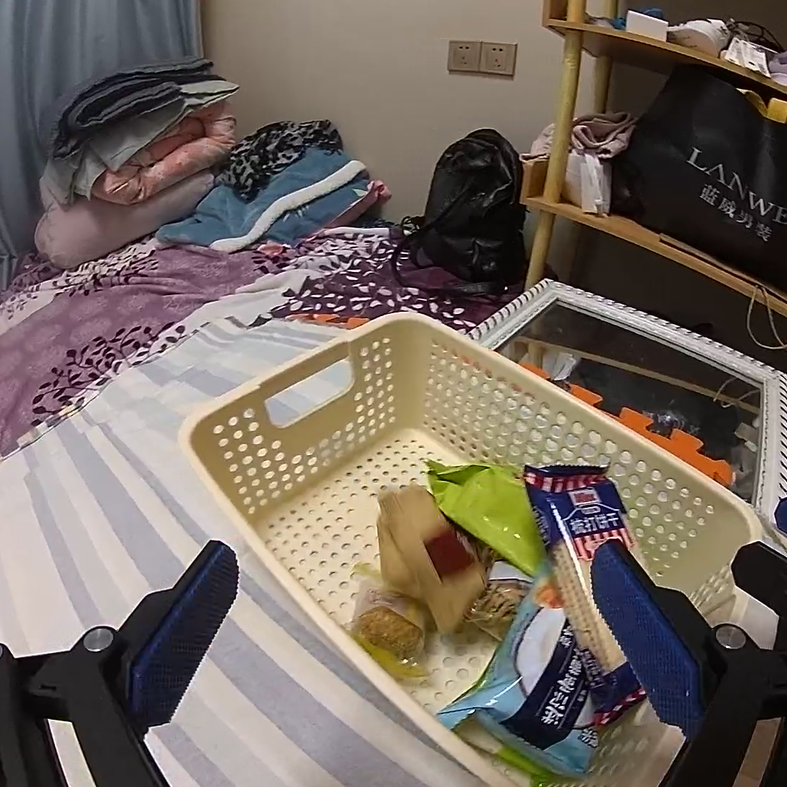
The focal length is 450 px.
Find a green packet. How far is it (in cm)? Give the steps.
Location: (481, 497)
Edge pixels: (471, 534), (517, 472)
Span in the image = sqrt((517 - 471)^2 + (534 - 472)^2) = 77 px
Actual span: about 4.3 cm
Depth = focal length * actual span / span in the image = 450 * 4.3 / 77 = 25.1 cm
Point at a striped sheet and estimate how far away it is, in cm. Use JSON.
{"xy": [300, 775], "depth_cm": 18.0}
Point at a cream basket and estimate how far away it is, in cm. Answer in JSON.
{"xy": [424, 393], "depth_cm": 35.5}
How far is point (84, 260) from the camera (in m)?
0.943
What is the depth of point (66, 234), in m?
0.885
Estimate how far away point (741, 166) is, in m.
0.402
